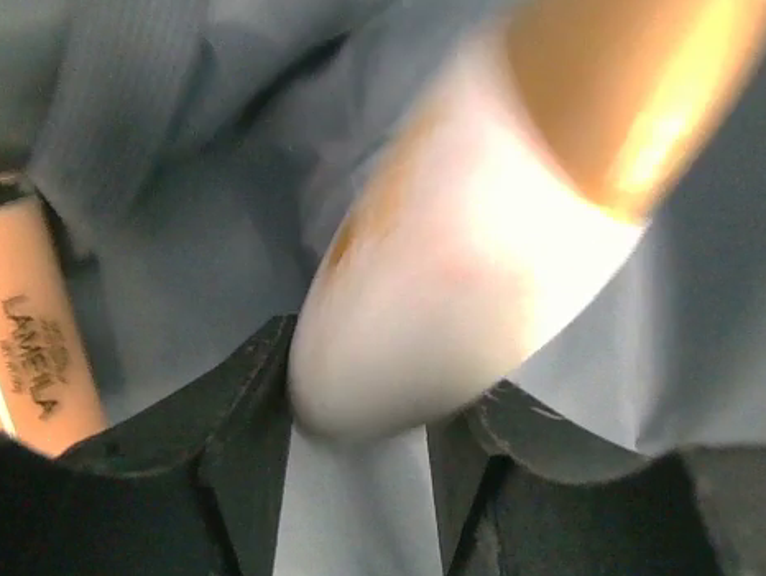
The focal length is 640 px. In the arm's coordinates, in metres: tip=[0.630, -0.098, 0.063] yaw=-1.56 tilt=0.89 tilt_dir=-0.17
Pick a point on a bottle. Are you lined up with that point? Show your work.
Bottle: pixel (462, 260)
Where the gripper would land if it went straight down: (357, 332)
Offset right in the image ≈ -0.003 m
Offset up in the image ≈ 0.018 m
Image right, in the arm's axes = (cos(yaw), sin(yaw)) = (cos(-1.56), sin(-1.56)) = (0.011, -1.000)
Image up, in the arm's axes = (-sin(yaw), cos(yaw)) = (1.000, 0.011)
Move = offset right * image right + offset up * image up = -0.003 * (0.011, -1.000) + 0.018 * (1.000, 0.011) = (0.018, 0.003) m
Target = tip + move = (0.630, -0.098) + (0.018, 0.003) = (0.648, -0.095) m
Distance to move = sqrt(0.018^2 + 0.003^2) = 0.018 m
Lined up (within 0.02 m)? 0.018 < 0.02, so yes
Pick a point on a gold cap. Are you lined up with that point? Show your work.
Gold cap: pixel (635, 46)
Where the gripper would land if it went straight down: (357, 332)
Offset right in the image ≈ 0.009 m
Offset up in the image ≈ 0.041 m
Image right, in the arm's axes = (cos(yaw), sin(yaw)) = (cos(-1.56), sin(-1.56)) = (0.011, -1.000)
Image up, in the arm's axes = (-sin(yaw), cos(yaw)) = (1.000, 0.011)
Move = offset right * image right + offset up * image up = 0.009 * (0.011, -1.000) + 0.041 * (1.000, 0.011) = (0.041, -0.009) m
Target = tip + move = (0.630, -0.098) + (0.041, -0.009) = (0.671, -0.107) m
Distance to move = sqrt(0.041^2 + (-0.009)^2) = 0.042 m
Lined up (within 0.02 m)? 0.042 >= 0.02, so no
